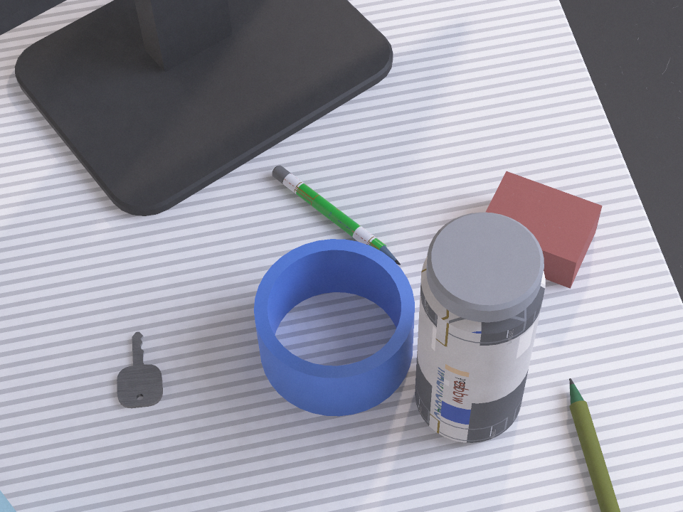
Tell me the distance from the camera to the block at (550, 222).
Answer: Depth: 32 in.
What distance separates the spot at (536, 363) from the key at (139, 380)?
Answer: Looks like 9 in.
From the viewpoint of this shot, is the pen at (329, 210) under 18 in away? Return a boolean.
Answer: False
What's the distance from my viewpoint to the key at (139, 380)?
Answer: Estimated at 31 in.
